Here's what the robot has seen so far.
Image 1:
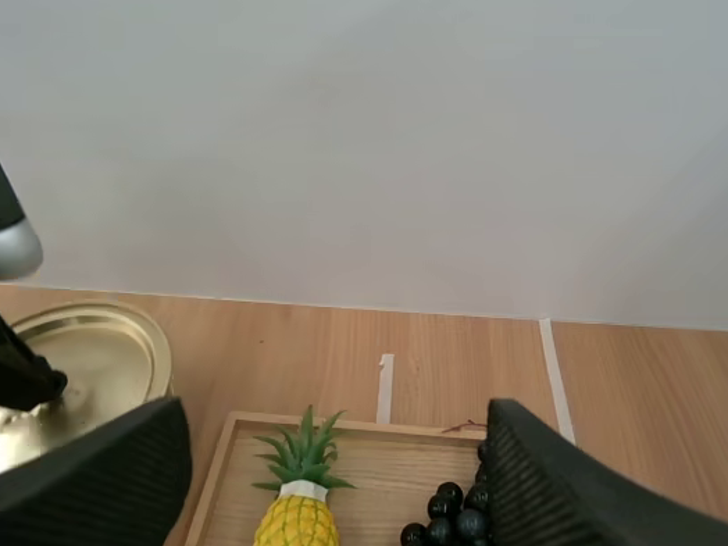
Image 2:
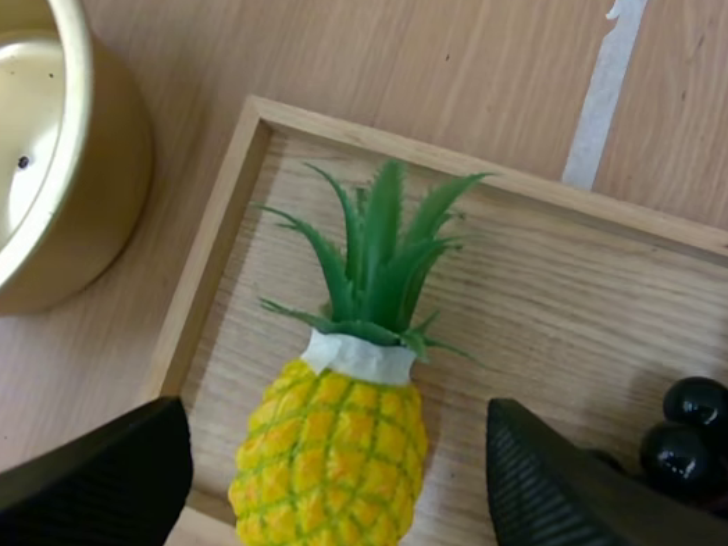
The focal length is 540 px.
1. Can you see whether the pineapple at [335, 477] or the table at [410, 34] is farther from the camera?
the table
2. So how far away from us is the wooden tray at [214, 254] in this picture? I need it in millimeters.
212 mm
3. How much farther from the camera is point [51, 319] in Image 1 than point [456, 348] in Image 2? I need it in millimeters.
249 mm
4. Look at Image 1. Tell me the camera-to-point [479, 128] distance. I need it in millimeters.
424 mm
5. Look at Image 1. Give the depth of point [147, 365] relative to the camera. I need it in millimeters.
434 mm
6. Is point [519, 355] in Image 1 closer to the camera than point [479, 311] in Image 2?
no
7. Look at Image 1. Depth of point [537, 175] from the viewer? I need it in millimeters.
448 mm
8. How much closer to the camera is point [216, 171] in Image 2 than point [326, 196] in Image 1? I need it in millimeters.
247 mm
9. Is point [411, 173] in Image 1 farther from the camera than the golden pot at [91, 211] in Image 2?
yes
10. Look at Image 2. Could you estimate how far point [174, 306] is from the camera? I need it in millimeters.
209 mm
